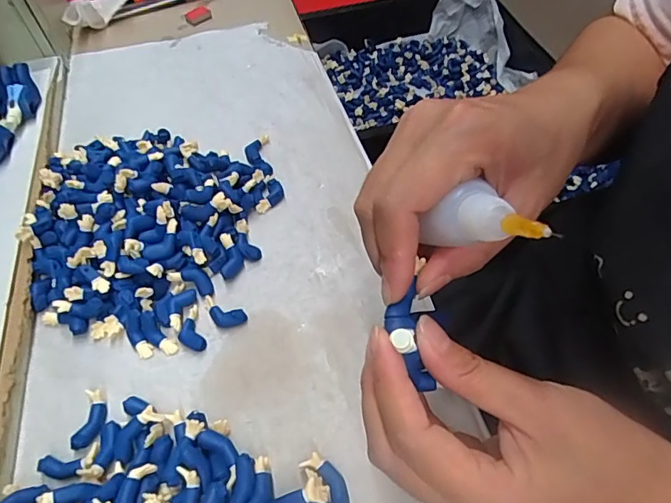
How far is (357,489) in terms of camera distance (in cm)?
22.9

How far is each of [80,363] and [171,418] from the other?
0.071 meters

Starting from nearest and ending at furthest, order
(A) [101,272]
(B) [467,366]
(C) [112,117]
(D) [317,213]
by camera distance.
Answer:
(B) [467,366] < (A) [101,272] < (D) [317,213] < (C) [112,117]

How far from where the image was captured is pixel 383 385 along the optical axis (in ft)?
0.563

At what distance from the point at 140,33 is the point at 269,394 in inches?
15.73

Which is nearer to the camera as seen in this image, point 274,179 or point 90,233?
point 90,233

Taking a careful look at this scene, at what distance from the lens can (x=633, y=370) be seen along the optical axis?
25.0cm

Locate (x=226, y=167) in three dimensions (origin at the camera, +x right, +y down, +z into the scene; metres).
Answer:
(-0.078, -0.060, 0.350)

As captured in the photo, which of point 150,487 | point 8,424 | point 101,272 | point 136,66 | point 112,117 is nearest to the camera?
point 150,487

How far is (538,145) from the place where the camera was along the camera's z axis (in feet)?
0.613

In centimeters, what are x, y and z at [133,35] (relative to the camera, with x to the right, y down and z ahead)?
(-19.8, -21.2, 48.0)

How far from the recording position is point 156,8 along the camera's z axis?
502 millimetres

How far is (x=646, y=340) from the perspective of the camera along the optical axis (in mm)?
232

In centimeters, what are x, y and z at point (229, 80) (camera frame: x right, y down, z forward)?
(-9.1, -14.7, 42.1)

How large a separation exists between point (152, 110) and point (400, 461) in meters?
0.336

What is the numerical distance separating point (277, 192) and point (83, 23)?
0.982ft

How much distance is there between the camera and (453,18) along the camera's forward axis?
0.813m

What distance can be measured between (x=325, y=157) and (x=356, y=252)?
0.291ft

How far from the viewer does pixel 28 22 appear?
1.321ft

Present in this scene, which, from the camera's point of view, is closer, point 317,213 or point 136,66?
point 317,213

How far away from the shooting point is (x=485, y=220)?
0.162 metres

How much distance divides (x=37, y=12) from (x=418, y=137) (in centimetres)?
41.1

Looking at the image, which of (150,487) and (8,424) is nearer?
(150,487)
